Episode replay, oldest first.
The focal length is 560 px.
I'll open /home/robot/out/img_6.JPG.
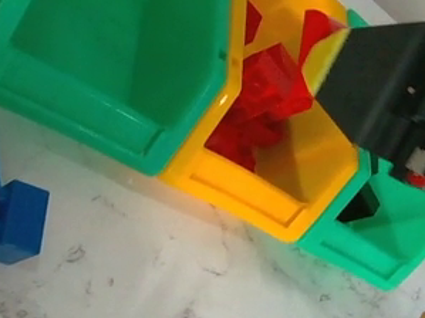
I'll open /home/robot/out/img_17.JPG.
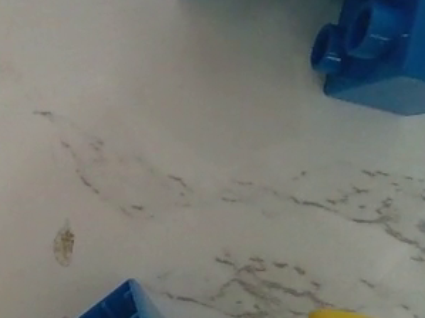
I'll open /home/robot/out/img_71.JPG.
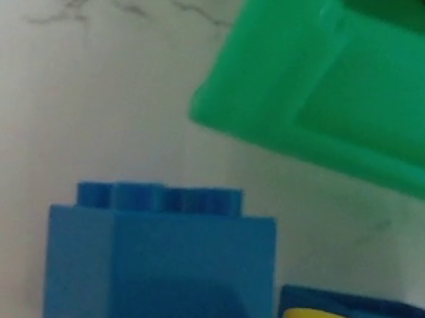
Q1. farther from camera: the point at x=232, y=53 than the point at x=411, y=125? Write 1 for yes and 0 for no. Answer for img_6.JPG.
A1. 1

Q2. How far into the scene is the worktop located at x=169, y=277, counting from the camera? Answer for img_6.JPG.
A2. about 0.34 metres

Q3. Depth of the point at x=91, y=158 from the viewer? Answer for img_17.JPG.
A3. about 0.11 metres

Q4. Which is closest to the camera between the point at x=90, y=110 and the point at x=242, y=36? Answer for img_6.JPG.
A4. the point at x=90, y=110

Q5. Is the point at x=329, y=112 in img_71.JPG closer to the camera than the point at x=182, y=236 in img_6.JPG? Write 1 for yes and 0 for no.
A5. 1

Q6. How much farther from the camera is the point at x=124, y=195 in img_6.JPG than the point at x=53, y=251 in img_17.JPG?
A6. 0.22 metres

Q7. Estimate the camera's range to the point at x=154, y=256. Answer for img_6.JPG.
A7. about 0.33 metres

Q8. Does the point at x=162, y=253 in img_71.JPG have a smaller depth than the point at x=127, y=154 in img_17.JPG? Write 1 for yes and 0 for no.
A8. 1

